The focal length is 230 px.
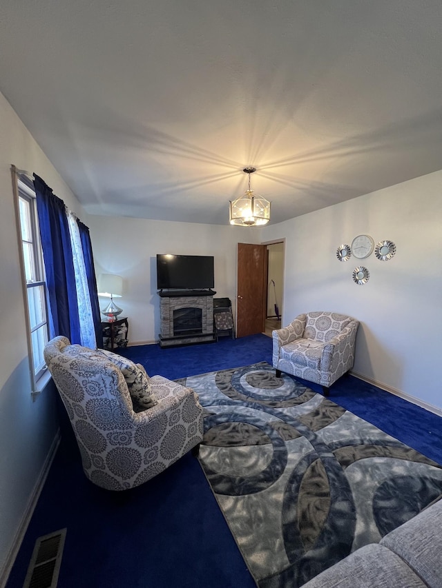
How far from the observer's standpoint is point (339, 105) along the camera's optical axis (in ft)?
4.68

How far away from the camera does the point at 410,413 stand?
8.32 feet

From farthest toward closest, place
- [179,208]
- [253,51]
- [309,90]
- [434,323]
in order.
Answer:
[179,208] > [434,323] > [309,90] > [253,51]

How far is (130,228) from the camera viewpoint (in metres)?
4.57

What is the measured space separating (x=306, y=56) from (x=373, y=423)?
2.99m

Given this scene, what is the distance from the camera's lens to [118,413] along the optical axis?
1.37 metres

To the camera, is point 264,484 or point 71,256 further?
point 71,256

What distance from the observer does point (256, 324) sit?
5.64 m

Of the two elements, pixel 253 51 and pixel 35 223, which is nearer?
pixel 253 51

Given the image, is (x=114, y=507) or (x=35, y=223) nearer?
(x=114, y=507)

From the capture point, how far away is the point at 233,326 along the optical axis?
17.6 ft

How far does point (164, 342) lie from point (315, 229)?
11.5ft

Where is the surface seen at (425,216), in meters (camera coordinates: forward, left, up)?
(2.58, -2.29, 0.86)

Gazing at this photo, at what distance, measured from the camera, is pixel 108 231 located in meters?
4.44

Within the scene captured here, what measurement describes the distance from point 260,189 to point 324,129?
4.21 feet

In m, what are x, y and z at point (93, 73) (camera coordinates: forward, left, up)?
(1.21, 0.67, 1.16)

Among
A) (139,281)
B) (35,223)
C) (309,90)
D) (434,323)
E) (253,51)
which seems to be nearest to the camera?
(253,51)

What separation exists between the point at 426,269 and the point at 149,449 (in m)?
3.25

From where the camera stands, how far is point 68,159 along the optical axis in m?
2.18

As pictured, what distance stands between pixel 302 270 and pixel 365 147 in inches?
100

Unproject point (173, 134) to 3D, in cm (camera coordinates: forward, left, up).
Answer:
(175, 36, 121)

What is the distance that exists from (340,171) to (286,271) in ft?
8.10

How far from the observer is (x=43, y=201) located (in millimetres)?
1810
